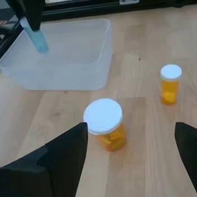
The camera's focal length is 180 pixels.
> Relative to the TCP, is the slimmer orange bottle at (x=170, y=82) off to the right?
yes
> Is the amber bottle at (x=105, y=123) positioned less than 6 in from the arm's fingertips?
yes
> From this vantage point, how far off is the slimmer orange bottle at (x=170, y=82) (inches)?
9.1 in
